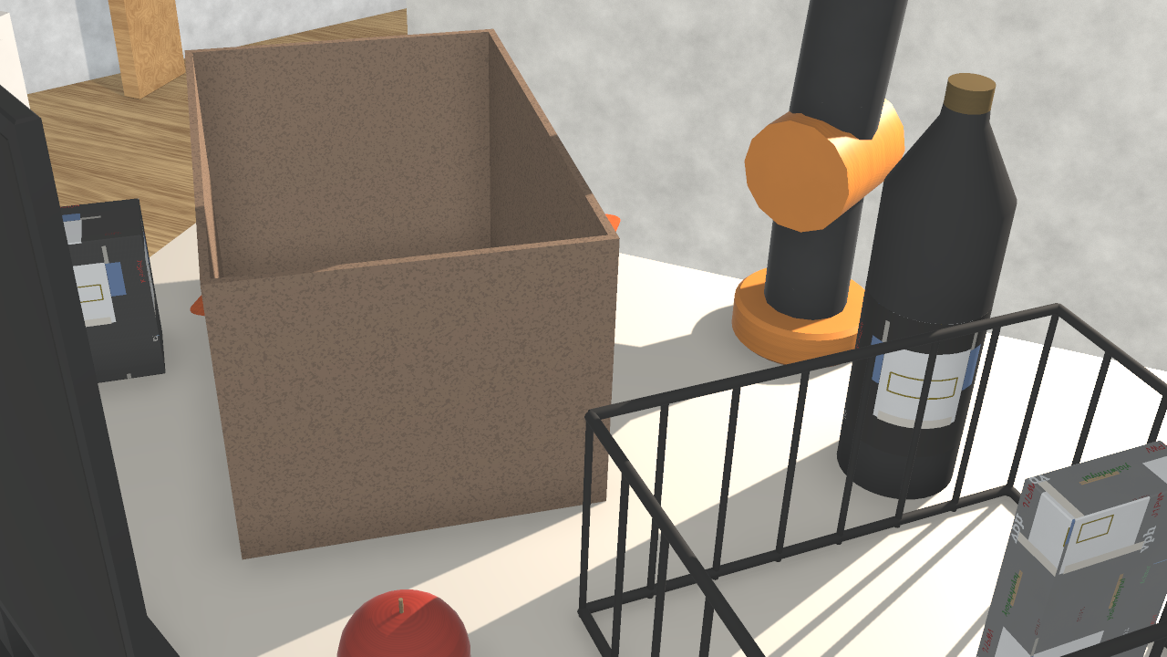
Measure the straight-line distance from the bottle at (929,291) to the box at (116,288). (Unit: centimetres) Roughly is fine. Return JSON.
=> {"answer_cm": 61}
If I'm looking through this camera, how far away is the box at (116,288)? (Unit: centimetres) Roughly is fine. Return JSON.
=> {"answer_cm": 102}
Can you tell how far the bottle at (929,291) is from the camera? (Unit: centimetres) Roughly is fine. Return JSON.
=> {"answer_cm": 88}
